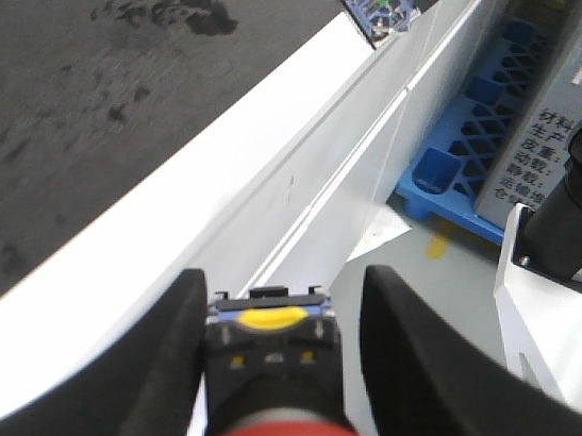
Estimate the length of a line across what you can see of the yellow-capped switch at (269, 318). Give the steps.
Real span ≈ 1.4 cm
Endpoints: (237, 320), (305, 317)
Span in pixels = √((305 − 237)² + (320 − 317)²) = 68 px
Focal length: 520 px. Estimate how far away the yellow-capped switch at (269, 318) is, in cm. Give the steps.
Distance from the camera = focal length × real span ÷ span in pixels = 520 × 1.4 ÷ 68 = 10.7 cm
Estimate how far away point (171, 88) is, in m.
0.48
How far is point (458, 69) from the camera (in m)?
1.33
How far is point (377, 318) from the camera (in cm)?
10.3
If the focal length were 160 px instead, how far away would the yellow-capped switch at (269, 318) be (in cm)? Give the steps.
Distance from the camera = focal length × real span ÷ span in pixels = 160 × 1.4 ÷ 68 = 3.3 cm
